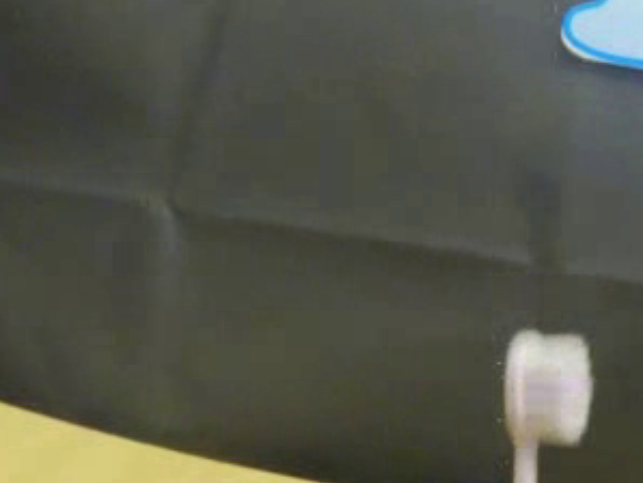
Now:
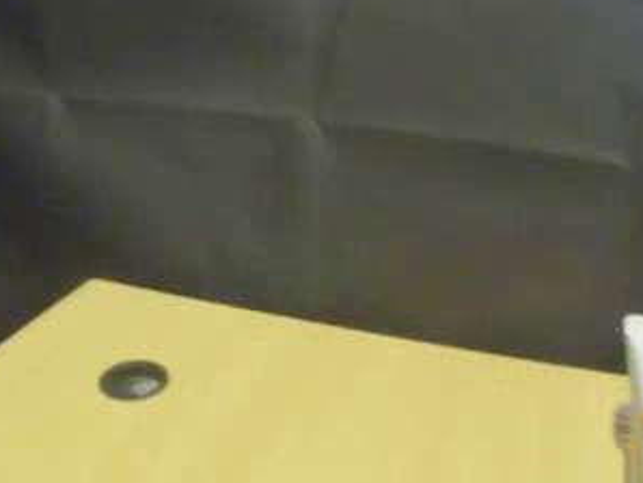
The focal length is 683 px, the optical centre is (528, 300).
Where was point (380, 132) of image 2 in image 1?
[239, 218]
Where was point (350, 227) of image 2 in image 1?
[205, 330]
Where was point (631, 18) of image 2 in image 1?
[537, 82]
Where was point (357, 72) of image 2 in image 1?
[216, 146]
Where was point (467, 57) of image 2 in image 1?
[341, 130]
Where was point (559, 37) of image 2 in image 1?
[449, 107]
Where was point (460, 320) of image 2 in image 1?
[333, 443]
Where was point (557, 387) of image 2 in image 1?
out of view
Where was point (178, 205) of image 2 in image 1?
[22, 296]
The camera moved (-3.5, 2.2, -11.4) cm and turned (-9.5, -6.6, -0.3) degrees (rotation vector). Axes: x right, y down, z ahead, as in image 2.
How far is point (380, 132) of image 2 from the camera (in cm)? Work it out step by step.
In image 1: (239, 218)
Lens distortion: too large to triangulate
Depth by eye ≈ 67.2 cm
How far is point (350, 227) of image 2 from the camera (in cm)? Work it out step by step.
In image 1: (205, 330)
Lens distortion: too large to triangulate
Depth by eye ≈ 70.7 cm
